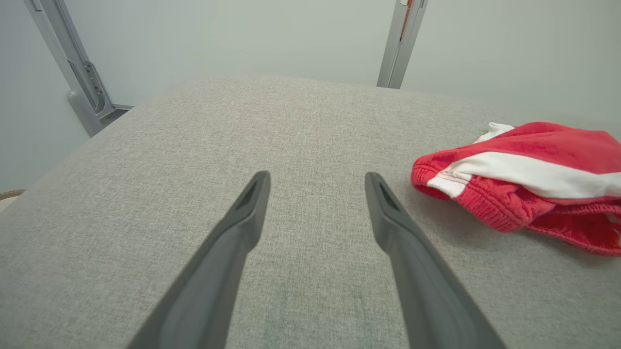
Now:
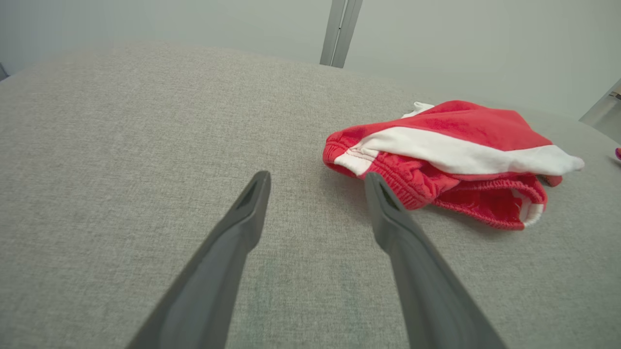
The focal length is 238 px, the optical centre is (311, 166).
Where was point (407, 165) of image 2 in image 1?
[503, 188]
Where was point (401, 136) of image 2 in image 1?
[494, 161]
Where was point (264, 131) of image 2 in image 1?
[348, 154]
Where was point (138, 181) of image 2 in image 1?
hidden
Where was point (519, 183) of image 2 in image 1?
[617, 208]
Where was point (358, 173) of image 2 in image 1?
[452, 196]
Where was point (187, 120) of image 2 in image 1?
[281, 145]
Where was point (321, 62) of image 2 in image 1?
[378, 82]
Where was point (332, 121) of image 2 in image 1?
[409, 144]
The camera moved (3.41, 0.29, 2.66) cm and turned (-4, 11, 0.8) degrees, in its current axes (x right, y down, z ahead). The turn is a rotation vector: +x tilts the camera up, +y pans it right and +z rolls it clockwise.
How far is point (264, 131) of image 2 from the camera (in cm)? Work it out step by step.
In image 1: (348, 154)
Lens distortion: small
Corrected for the turn = (348, 154) rotated by (4, -11, -0.8) degrees = (302, 137)
Disparity in x = 302 - 264 = 38 px
Pixels from centre = 302 - 311 = -9 px
Depth = (focal length * move right - pixels from centre * move ahead) / disparity = (238 * 3.41 - (-9) * 2.66) / 38 = (811.58 - (-23.94)) / 38 = 835.52 / 38 = 22.0 cm
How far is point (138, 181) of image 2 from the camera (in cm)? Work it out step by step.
In image 1: hidden, so can't triangulate
Depth ≈ 16.2 cm
